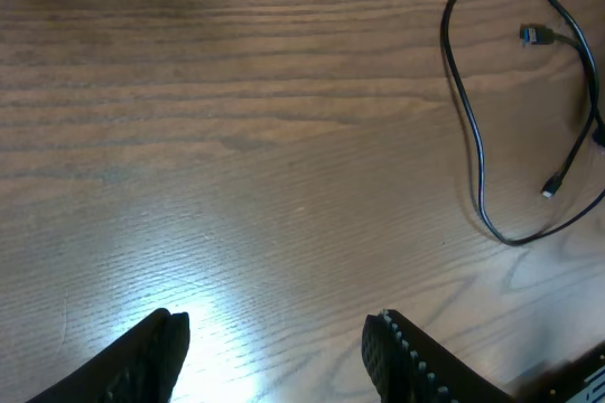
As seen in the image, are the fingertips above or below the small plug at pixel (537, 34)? Below.
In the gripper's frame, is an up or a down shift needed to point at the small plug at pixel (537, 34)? Up.
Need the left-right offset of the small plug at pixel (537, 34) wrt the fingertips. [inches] Right: 9.9in.
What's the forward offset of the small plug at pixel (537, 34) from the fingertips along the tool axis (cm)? 31.5cm.
